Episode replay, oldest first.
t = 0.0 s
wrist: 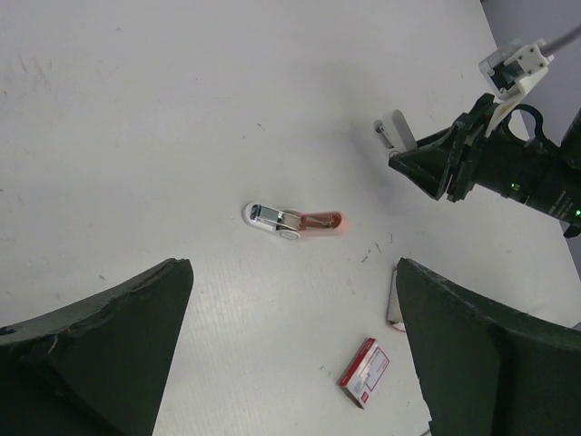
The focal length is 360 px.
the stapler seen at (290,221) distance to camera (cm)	39.1
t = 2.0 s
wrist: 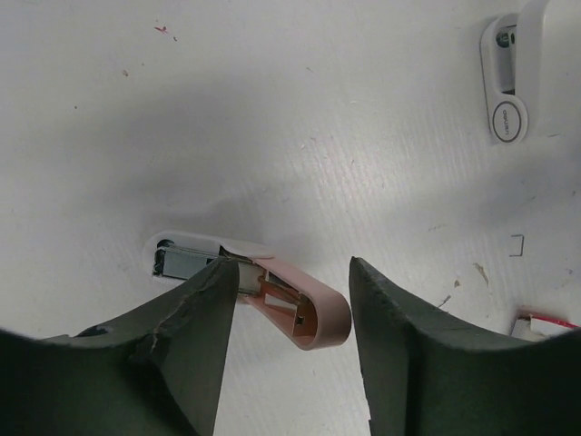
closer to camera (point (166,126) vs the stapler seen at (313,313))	stapler seen at (313,313)
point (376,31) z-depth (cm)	18.2
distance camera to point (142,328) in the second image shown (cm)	7.6
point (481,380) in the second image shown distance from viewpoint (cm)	4.8
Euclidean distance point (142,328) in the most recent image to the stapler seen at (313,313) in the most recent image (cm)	7.1
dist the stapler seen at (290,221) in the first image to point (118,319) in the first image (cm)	30.4
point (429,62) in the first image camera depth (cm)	61.9
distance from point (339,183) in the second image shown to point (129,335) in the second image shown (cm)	14.2
